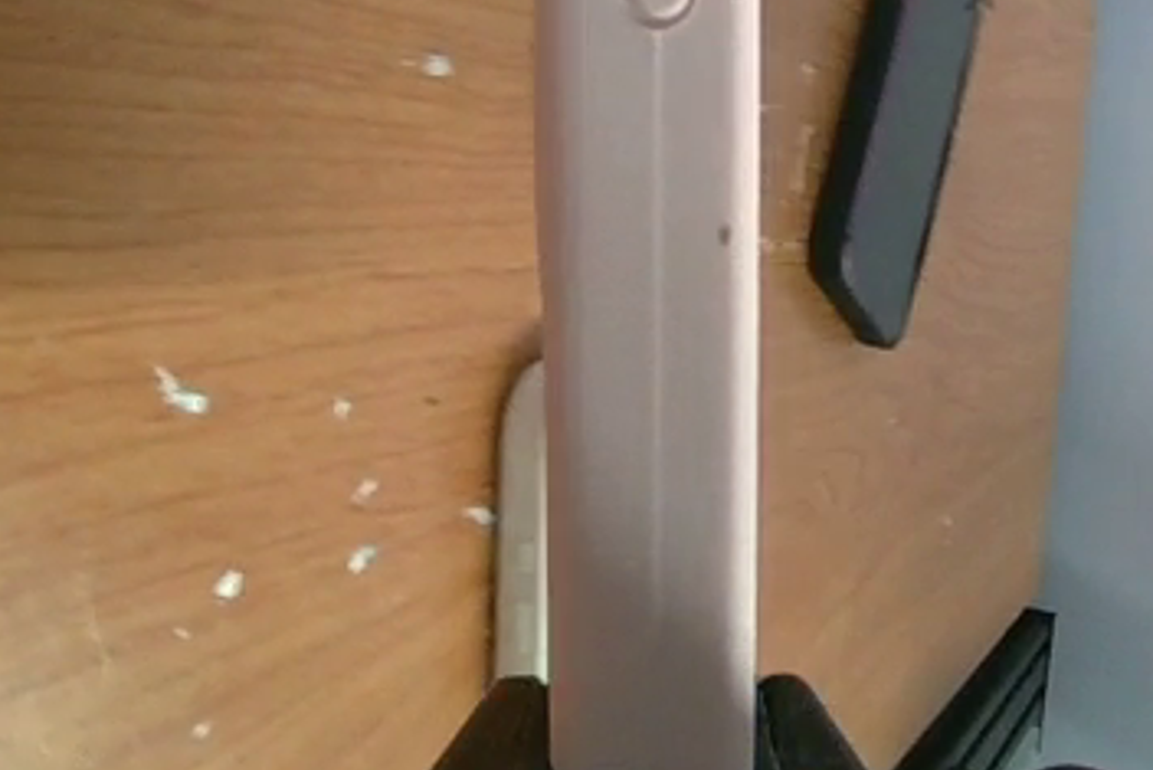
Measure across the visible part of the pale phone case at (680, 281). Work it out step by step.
Real span ≈ 1.1 cm
Edge pixels: (545, 281), (755, 281)
Span in pixels = 755 - 545 = 210 px
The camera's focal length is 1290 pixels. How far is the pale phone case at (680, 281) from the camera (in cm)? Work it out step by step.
Depth = focal length * real span / span in pixels = 1290 * 1.1 / 210 = 6.8 cm
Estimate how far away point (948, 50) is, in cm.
44.1
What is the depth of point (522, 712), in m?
0.084
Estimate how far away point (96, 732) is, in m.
0.170
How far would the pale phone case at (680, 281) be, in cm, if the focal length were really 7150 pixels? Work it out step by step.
Depth = focal length * real span / span in pixels = 7150 * 1.1 / 210 = 37.5 cm
